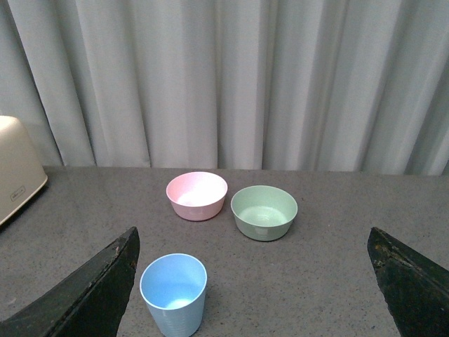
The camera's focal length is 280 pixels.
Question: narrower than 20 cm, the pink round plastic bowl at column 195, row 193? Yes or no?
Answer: Yes.

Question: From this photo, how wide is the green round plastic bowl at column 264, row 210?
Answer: Approx. 11 cm.

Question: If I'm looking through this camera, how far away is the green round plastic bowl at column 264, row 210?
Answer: Approx. 55 cm.

